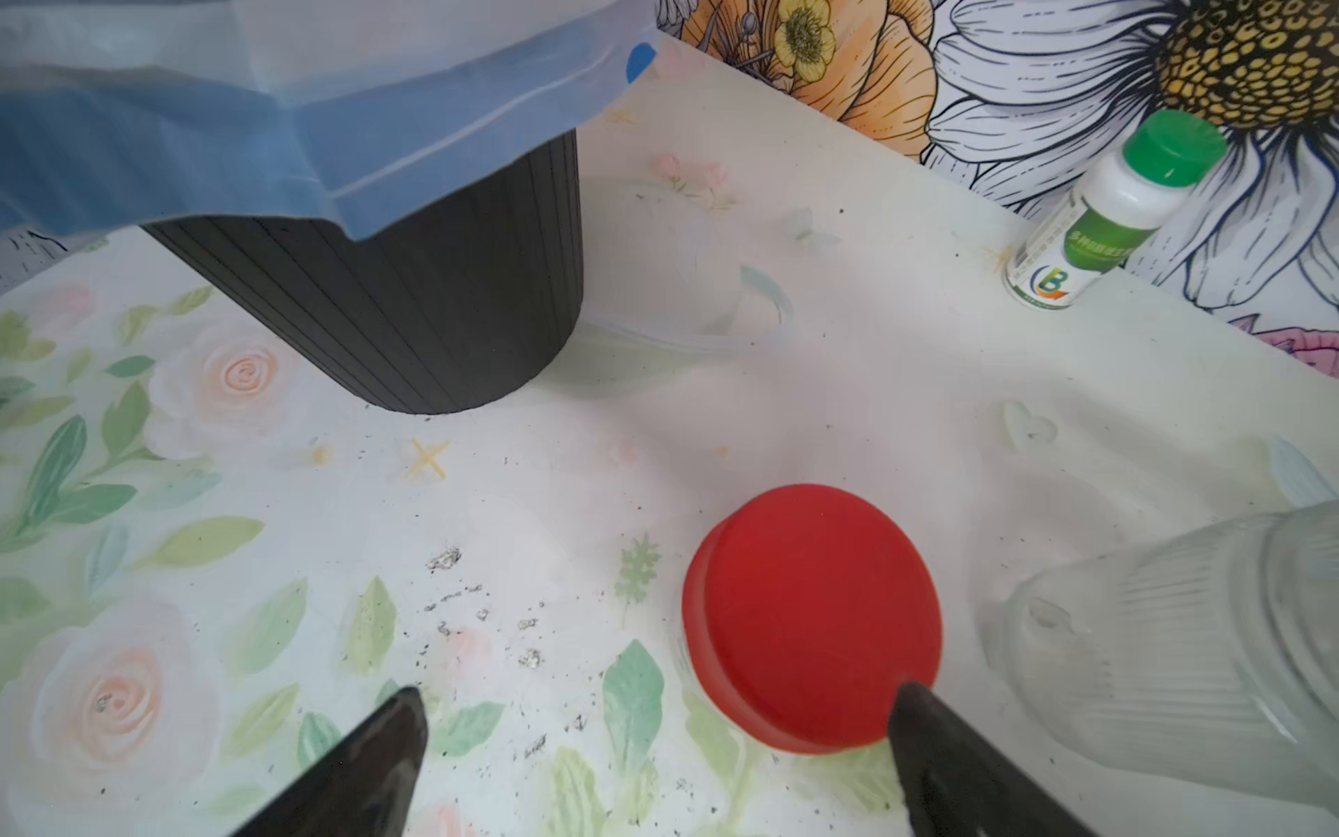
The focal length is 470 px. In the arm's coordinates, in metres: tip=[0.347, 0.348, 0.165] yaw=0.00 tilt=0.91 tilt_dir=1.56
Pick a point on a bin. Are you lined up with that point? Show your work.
Bin: pixel (405, 289)
Going straight down, the gripper lands at: (658, 690)
Error right in the picture ≈ -0.104 m
Error up in the picture ≈ 0.136 m
Picture right, in the arm's axes = (cos(yaw), sin(yaw)) = (cos(0.00), sin(0.00)) = (1.000, 0.000)
Picture up, in the arm's axes = (-sin(yaw), cos(yaw)) = (0.000, 1.000)
Move = error right * picture right + error up * picture up = -0.104 * (1.000, 0.000) + 0.136 * (0.000, 1.000) = (-0.104, 0.136) m
Goal = tip + move = (0.347, 0.348) + (-0.104, 0.136) = (0.243, 0.484) m
Length of the move = sqrt((-0.104)^2 + 0.136^2) = 0.171 m
Lined up (within 0.02 m)? 0.171 >= 0.02, so no
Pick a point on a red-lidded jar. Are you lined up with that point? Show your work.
Red-lidded jar: pixel (811, 616)
Going straight down, the gripper lands at: (658, 690)
Error right in the picture ≈ 0.041 m
Error up in the picture ≈ 0.018 m
Picture right, in the arm's axes = (cos(yaw), sin(yaw)) = (cos(0.00), sin(0.00)) = (1.000, 0.000)
Picture up, in the arm's axes = (-sin(yaw), cos(yaw)) = (0.000, 1.000)
Move = error right * picture right + error up * picture up = 0.041 * (1.000, 0.000) + 0.018 * (0.000, 1.000) = (0.041, 0.018) m
Goal = tip + move = (0.347, 0.348) + (0.041, 0.018) = (0.388, 0.366) m
Length of the move = sqrt(0.041^2 + 0.018^2) = 0.045 m
Lined up (within 0.02 m)? 0.045 >= 0.02, so no
